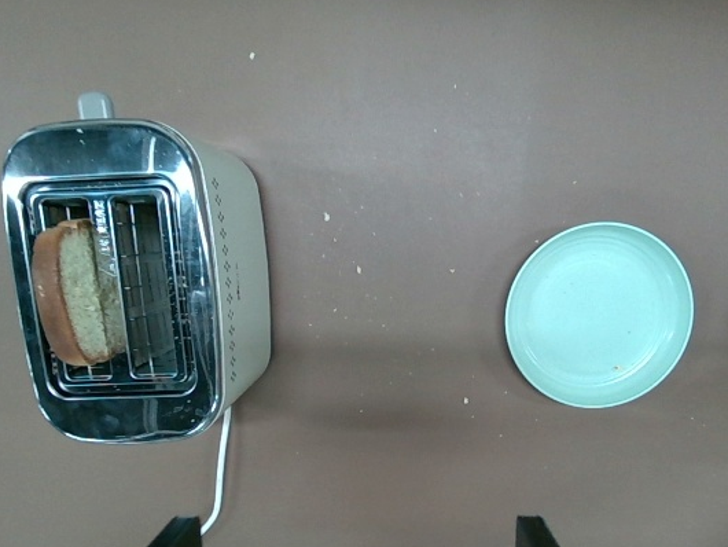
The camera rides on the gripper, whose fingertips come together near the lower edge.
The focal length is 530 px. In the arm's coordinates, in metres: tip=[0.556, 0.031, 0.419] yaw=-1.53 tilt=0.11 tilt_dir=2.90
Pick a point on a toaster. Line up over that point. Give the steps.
Toaster: pixel (172, 206)
Where the gripper would land: (397, 306)
Gap right in the image ≈ -0.158 m
Gap up in the image ≈ 0.106 m
Image right, in the arm's axes = (cos(yaw), sin(yaw)) = (cos(-1.53), sin(-1.53)) = (0.041, -0.999)
Image up, in the arm's axes = (-sin(yaw), cos(yaw)) = (0.999, 0.041)
Move = gap right × image right + gap up × image up = -0.158 × (0.041, -0.999) + 0.106 × (0.999, 0.041) = (0.099, 0.162) m
Target = tip + move = (0.556, 0.031) + (0.099, 0.162) = (0.655, 0.193) m
Length of the move = √(0.099² + 0.162²) = 0.190 m
Lined up to begin with (within 0.02 m)? 0.190 ≥ 0.02, so no
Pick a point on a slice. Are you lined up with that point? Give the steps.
Slice: pixel (77, 293)
Where the gripper would land: (397, 306)
Gap right in the image ≈ -0.218 m
Gap up in the image ≈ 0.047 m
Image right, in the arm's axes = (cos(yaw), sin(yaw)) = (cos(-1.53), sin(-1.53)) = (0.041, -0.999)
Image up, in the arm's axes = (-sin(yaw), cos(yaw)) = (0.999, 0.041)
Move = gap right × image right + gap up × image up = -0.218 × (0.041, -0.999) + 0.047 × (0.999, 0.041) = (0.038, 0.220) m
Target = tip + move = (0.556, 0.031) + (0.038, 0.220) = (0.594, 0.251) m
Length of the move = √(0.038² + 0.220²) = 0.223 m
Lined up (within 0.02 m)? 0.223 ≥ 0.02, so no
